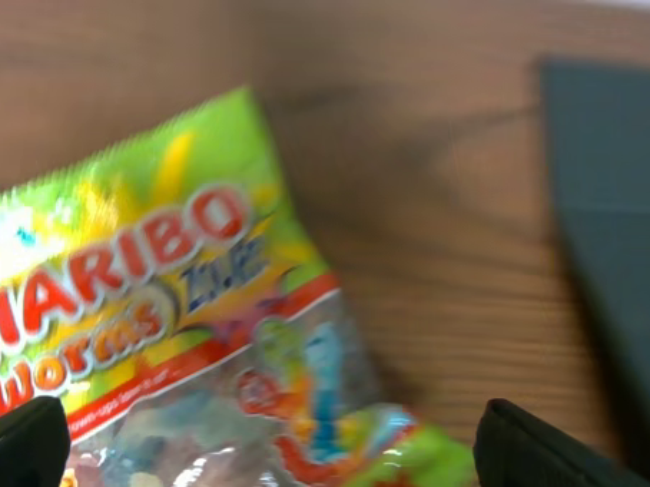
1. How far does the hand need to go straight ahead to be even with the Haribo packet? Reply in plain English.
For the fingertips to be even with the Haribo packet, the arm must advance 71 millimetres.
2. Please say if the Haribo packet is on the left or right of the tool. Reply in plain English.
Aligning the TCP with the Haribo packet requires a shift to the left.
